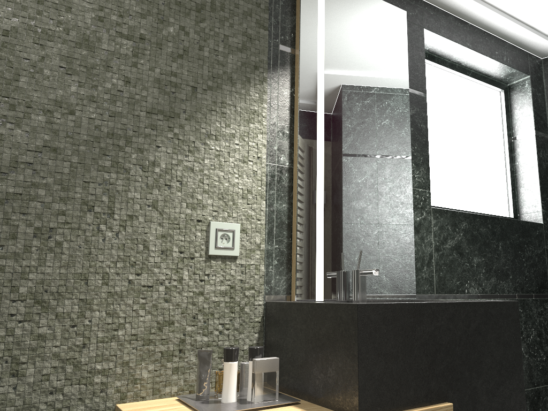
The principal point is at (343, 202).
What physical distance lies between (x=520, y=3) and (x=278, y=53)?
167 centimetres

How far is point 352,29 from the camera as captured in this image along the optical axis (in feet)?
7.71

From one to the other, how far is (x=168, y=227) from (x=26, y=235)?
0.43 m

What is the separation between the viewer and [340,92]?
2235 millimetres

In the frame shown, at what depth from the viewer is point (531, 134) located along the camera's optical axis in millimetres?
3294

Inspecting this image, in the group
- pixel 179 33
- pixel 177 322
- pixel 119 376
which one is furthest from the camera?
pixel 179 33

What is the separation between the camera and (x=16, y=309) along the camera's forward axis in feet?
4.65

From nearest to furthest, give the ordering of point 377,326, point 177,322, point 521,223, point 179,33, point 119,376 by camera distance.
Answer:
point 377,326 < point 119,376 < point 177,322 < point 179,33 < point 521,223

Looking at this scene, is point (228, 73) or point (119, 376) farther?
point (228, 73)

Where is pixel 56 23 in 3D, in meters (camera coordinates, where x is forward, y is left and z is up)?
(1.61, 0.99, 0.61)

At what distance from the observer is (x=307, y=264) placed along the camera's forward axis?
1977mm

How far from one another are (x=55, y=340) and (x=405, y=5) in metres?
2.35

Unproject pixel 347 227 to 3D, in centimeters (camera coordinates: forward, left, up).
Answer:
(213, -1, -11)

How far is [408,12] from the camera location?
2687mm

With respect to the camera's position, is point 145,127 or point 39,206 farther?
point 145,127

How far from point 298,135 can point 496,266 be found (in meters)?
1.49

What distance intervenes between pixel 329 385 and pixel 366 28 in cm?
175

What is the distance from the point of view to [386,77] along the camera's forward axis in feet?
7.97

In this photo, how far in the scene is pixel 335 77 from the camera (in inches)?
87.9

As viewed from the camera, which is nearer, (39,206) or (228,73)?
(39,206)

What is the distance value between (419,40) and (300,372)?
1.96m

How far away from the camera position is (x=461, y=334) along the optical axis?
163cm

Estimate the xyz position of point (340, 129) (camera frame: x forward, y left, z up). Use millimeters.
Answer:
(2199, 16, 340)
